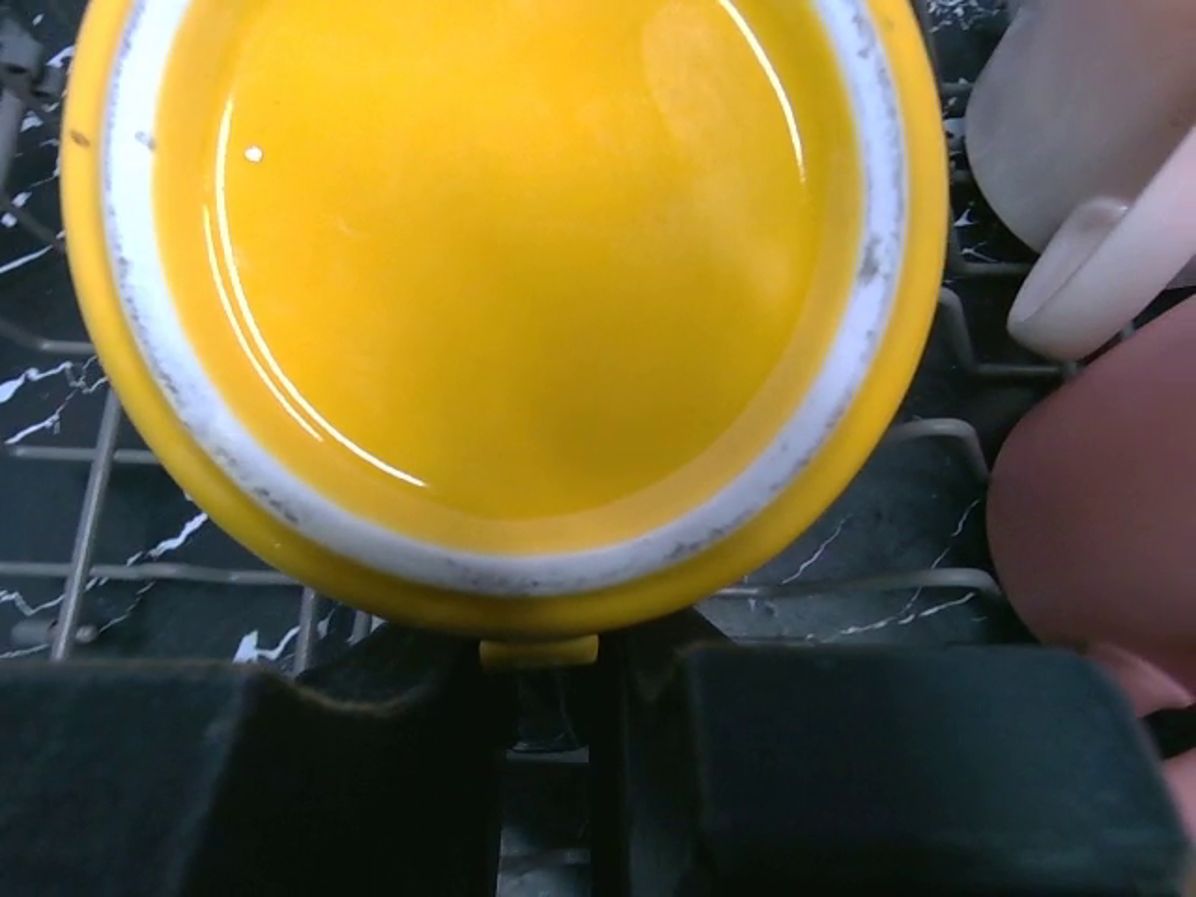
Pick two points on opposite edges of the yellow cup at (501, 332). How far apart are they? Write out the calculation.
Physical span: about 8.5 cm
Edge pixels: (90, 332), (925, 332)
Span in pixels = 925 - 90 = 835 px
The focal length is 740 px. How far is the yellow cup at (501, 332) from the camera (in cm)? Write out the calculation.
Distance from the camera = focal length * physical span / span in pixels = 740 * 8.5 / 835 = 7.5 cm
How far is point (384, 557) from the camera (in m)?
0.073
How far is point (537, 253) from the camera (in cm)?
8.0
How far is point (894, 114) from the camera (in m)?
0.074
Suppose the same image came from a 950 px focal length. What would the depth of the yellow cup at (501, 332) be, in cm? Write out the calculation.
Distance from the camera = focal length * physical span / span in pixels = 950 * 8.5 / 835 = 9.7 cm
